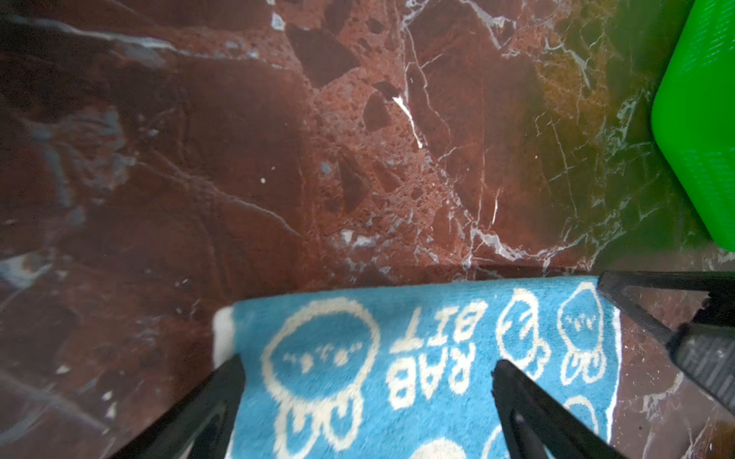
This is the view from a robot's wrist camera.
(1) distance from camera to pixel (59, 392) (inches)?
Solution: Roughly 3 inches from the viewpoint.
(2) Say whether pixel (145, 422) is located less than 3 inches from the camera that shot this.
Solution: No.
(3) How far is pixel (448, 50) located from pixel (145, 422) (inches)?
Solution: 8 inches or so.
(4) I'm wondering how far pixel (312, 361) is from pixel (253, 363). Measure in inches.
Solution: Approximately 1 inch.
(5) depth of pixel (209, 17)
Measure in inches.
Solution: About 4 inches from the camera.
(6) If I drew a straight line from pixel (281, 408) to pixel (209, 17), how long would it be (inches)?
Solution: Somewhere around 6 inches.
